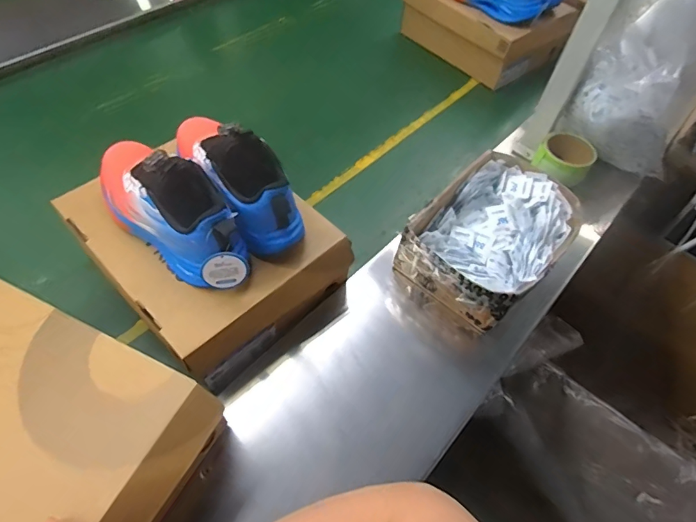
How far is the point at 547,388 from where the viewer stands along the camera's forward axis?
0.747 metres

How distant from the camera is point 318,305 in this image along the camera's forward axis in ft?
2.015

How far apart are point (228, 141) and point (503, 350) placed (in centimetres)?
43.0

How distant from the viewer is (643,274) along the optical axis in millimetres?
898

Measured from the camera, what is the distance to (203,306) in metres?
0.503

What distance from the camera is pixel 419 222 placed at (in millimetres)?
592

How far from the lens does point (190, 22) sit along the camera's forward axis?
103.4cm

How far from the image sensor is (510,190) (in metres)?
0.651

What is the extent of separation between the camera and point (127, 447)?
0.382 metres

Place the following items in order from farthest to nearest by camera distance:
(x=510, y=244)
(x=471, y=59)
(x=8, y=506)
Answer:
(x=471, y=59), (x=510, y=244), (x=8, y=506)

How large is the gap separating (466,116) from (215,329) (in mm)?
701

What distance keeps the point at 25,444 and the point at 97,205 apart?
293 mm

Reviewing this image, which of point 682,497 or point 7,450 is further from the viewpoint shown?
point 682,497

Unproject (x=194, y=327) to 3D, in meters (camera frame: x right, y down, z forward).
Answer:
(-0.167, 0.072, 0.485)

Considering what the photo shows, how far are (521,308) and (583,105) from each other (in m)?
0.361

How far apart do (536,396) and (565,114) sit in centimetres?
48.7

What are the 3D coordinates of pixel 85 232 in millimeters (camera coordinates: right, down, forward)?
(-322, -35, 548)

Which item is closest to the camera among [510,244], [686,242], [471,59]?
[510,244]

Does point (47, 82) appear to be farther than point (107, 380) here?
Yes

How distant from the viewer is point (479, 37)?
91.1 cm

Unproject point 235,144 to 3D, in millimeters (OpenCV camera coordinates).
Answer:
(-119, -123, 474)

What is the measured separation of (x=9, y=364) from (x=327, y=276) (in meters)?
0.339

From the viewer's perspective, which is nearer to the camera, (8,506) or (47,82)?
(8,506)
